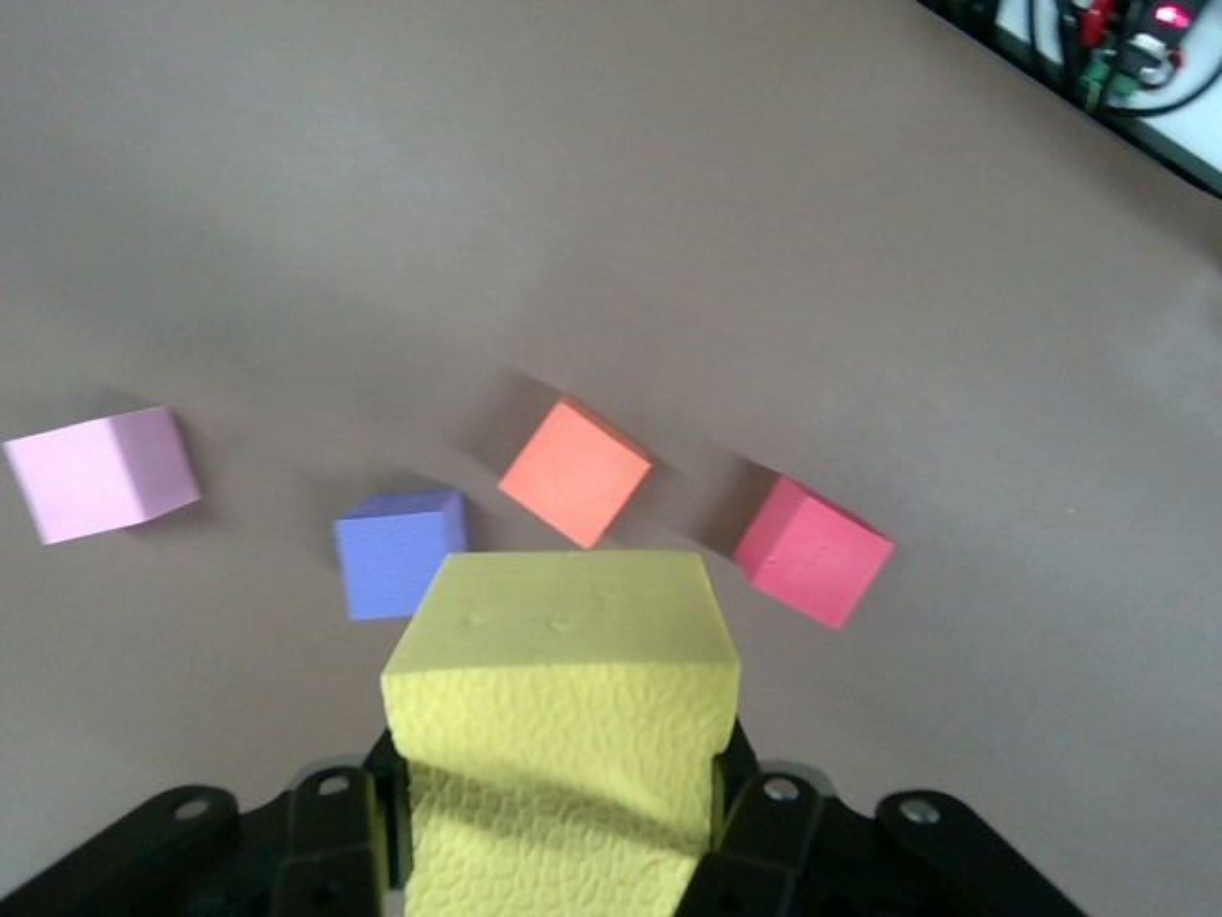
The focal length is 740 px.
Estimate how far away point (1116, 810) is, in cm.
52.7
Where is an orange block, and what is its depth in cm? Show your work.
Position in the image: (579, 469)
Edge pixels: (529, 439), (623, 505)
Apparent size = sqrt((623 - 529)**2 + (505 - 439)**2) = 115 px
True size ~ 6.4 cm
Depth = focal length * true size / apparent size = 740 * 6.4 / 115 = 41.2 cm
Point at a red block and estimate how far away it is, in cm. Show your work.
Position in the image: (804, 553)
Edge pixels: (752, 520), (865, 588)
Apparent size = sqrt((865 - 752)**2 + (588 - 520)**2) = 132 px
True size ~ 7.9 cm
Depth = focal length * true size / apparent size = 740 * 7.9 / 132 = 44.3 cm
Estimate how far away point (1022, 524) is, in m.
0.485
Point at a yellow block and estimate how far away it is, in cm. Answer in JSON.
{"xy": [562, 686], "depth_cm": 12.1}
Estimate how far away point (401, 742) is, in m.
0.128
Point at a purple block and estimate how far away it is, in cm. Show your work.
Position in the image: (107, 472)
Edge pixels: (89, 421), (116, 528)
Apparent size = sqrt((116 - 89)**2 + (528 - 421)**2) = 110 px
True size ~ 6.2 cm
Depth = focal length * true size / apparent size = 740 * 6.2 / 110 = 41.7 cm
